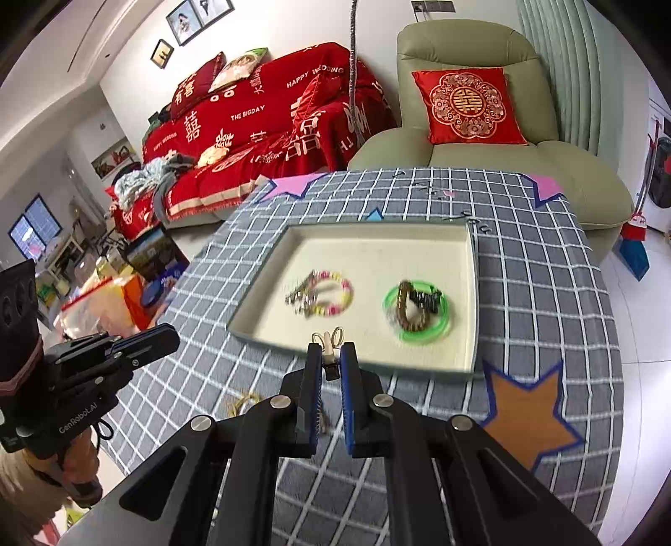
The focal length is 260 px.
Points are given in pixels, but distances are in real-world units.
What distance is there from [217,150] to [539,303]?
6.462 ft

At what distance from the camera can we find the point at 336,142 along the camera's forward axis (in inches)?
34.15

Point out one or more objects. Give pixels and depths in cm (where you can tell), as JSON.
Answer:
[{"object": "cream tray", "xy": [472, 268], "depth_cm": 27.1}, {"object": "beige looped cord", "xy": [329, 338]}, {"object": "green bangle", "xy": [421, 336]}, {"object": "blurred yellow bracelet", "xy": [238, 404]}]

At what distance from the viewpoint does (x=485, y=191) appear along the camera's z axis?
0.394 m

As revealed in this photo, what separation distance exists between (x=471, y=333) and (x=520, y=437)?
12.5 centimetres

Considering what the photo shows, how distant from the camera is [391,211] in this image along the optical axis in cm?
42.6

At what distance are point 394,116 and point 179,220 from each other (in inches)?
64.21

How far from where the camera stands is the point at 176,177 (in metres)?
1.526

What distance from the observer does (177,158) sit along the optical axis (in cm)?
159.0

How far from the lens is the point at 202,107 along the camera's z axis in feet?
4.931

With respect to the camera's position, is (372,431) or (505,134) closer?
(372,431)

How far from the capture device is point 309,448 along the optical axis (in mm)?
66

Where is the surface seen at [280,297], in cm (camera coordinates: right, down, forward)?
(-6.8, 1.5, 36.4)

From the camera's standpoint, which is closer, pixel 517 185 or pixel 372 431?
pixel 372 431

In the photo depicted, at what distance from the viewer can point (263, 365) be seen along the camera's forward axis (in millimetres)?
304

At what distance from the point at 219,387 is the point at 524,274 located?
429 millimetres

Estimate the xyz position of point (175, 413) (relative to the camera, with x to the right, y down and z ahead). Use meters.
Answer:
(-0.217, 0.180, 0.287)

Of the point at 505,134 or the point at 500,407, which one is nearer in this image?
the point at 500,407
